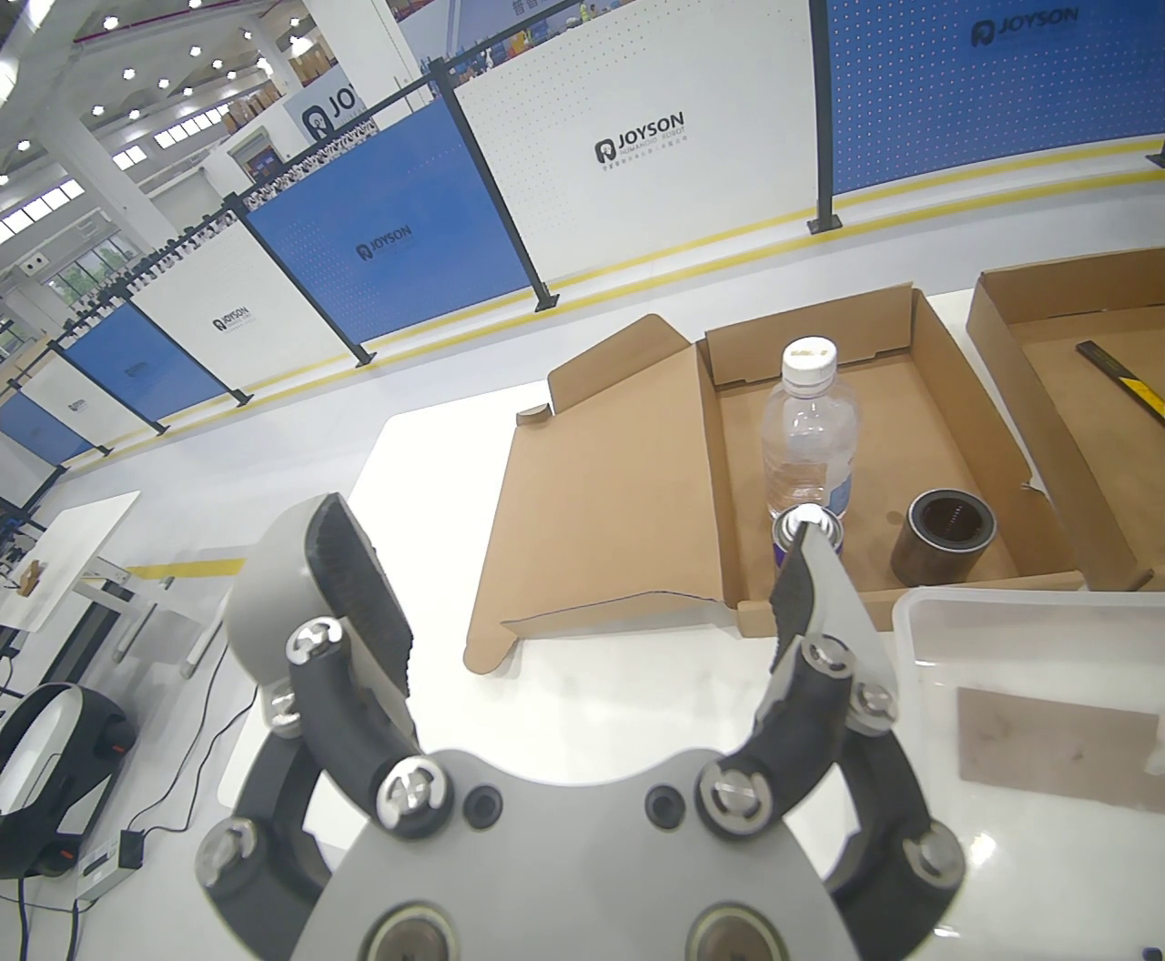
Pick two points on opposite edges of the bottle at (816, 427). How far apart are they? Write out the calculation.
Actual size ≈ 6.0 cm
Edge pixels: (762, 427), (857, 427)
Apparent size = 857 - 762 = 95 px
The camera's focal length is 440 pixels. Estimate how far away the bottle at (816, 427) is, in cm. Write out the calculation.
Depth = focal length * actual size / apparent size = 440 * 6.0 / 95 = 27.8 cm
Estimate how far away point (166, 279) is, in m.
2.889
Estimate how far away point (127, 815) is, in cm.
135.9
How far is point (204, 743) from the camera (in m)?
1.438
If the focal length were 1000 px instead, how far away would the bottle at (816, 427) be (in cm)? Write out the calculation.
Depth = focal length * actual size / apparent size = 1000 * 6.0 / 95 = 63.2 cm
